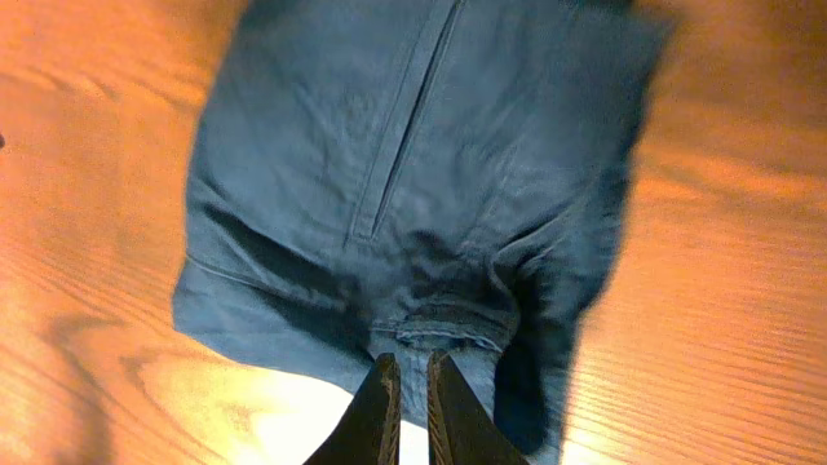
Q: How far is the fabric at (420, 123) displaced sideways from the gripper fingers? Reply in plain English.
A: 0.005 metres to the right.
Q: Give the vertical distance between the gripper's pointing direction and the fabric in the hand-mounted camera view. Reply in plain English.
A: Shift 0.023 metres up to line up.
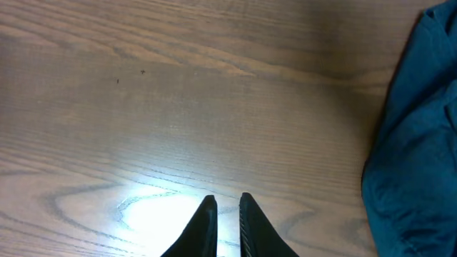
Q: How far is the navy fabric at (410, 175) displaced sideways from the gripper fingers? Reply in plain English.
A: 0.250 metres to the right.
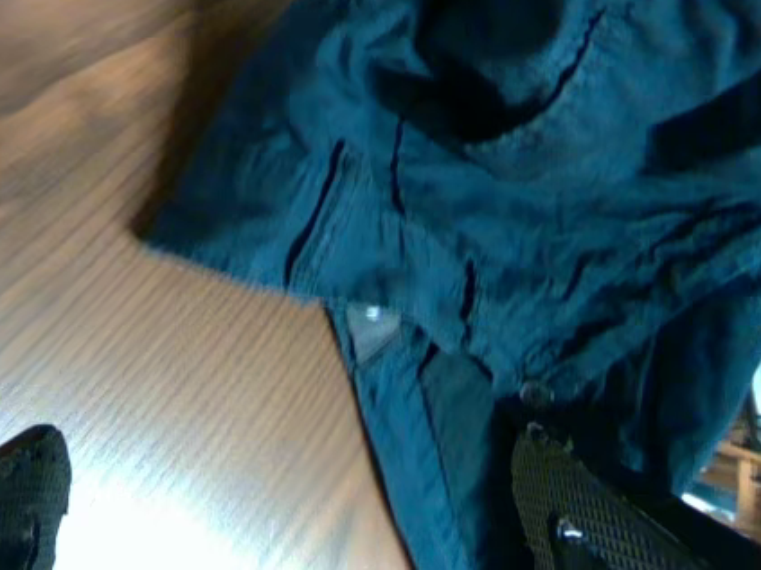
Q: How far is the fabric at (524, 157) displaced sideways from the gripper fingers? Reply in plain English.
A: 0.086 metres to the right.
